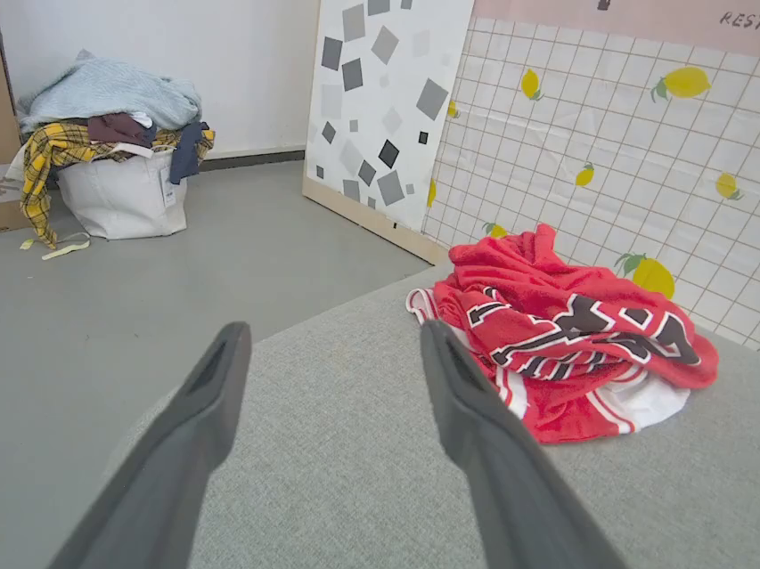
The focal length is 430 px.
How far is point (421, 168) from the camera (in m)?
1.19
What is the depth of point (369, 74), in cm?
122.0
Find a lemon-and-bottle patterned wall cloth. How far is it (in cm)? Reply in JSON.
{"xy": [694, 154], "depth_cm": 74.9}
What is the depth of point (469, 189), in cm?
110.1
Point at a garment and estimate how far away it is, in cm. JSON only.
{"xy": [594, 357], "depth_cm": 27.9}
